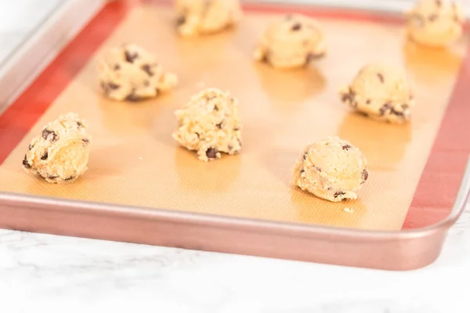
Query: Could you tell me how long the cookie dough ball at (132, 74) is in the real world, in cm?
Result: 5.0 cm.
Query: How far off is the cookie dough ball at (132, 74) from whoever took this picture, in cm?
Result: 83.4 cm.
